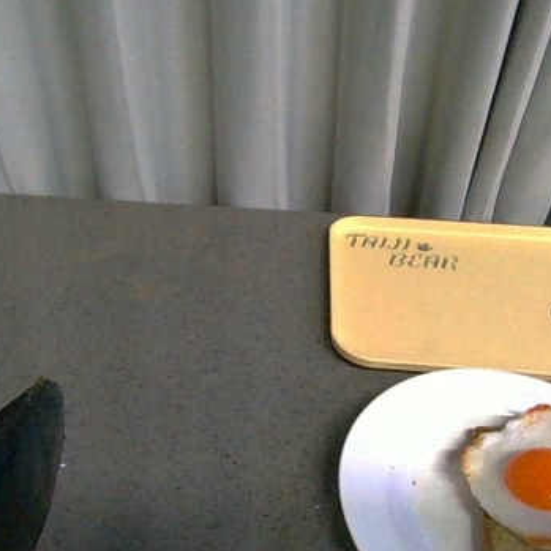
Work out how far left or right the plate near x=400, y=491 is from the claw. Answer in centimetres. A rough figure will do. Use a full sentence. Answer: For the fingers to line up with the plate near x=400, y=491, the hand should shift 8 cm to the right.
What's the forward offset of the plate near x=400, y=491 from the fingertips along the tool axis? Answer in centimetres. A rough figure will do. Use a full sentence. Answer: The along-axis distance from the fingertips to the plate near x=400, y=491 works out to 18 cm.
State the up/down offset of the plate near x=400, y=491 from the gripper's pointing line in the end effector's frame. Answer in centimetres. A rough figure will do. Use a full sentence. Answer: The TCP, moving up or down in the tool frame to center on the plate near x=400, y=491, needs to go 23 cm down.
